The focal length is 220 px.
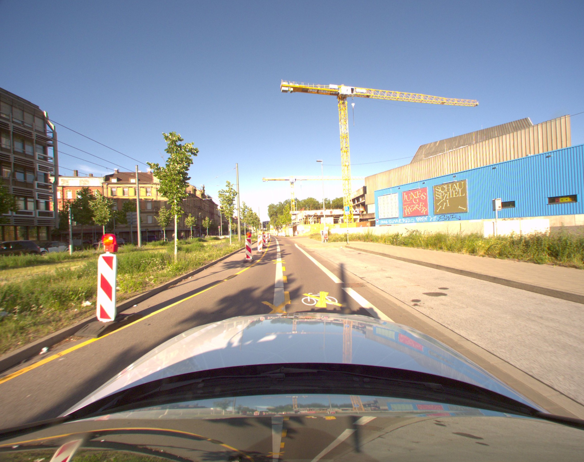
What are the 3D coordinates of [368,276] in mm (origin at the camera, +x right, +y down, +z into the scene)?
(2326, 1491, 7043)

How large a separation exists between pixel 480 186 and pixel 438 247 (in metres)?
24.6

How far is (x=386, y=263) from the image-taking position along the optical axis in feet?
29.1

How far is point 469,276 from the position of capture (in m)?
6.19

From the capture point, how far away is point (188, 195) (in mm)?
9737

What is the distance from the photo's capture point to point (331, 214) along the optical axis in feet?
237

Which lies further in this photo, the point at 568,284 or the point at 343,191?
the point at 343,191

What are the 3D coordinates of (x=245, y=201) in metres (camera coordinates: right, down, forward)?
(-7.62, -4.13, 32.54)

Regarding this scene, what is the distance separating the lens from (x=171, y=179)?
9519mm

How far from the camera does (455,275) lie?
254 inches

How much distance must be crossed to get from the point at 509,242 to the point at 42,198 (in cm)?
5208

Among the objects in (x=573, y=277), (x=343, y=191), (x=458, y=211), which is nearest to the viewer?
(x=573, y=277)

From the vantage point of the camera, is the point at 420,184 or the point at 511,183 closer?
the point at 511,183

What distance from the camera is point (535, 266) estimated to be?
6.17 m

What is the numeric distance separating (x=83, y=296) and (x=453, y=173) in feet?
126

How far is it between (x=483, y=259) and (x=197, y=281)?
9617 mm

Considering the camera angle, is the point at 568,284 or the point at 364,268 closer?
the point at 568,284

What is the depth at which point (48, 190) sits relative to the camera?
32.4 meters

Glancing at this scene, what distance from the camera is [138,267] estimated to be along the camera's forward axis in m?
8.31

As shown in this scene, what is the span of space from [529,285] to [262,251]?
13002mm

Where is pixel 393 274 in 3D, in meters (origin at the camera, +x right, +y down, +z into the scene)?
(3.14, 1.42, 7.08)

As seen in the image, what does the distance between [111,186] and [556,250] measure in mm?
79442

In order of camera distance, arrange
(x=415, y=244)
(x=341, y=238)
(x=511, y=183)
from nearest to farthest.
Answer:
(x=415, y=244) → (x=341, y=238) → (x=511, y=183)
